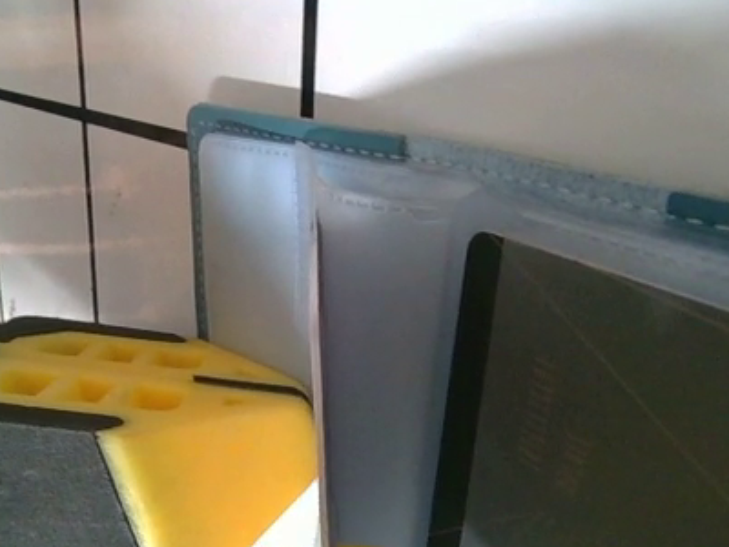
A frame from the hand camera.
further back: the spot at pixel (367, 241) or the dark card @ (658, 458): the spot at pixel (367, 241)
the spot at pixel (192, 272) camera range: 17 centimetres
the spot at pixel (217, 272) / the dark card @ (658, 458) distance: 10 centimetres
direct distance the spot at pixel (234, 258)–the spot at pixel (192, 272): 3 centimetres
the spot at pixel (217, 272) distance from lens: 16 centimetres
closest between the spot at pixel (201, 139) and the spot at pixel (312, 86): the spot at pixel (312, 86)
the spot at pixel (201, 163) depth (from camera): 15 centimetres
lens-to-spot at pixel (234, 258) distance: 15 centimetres
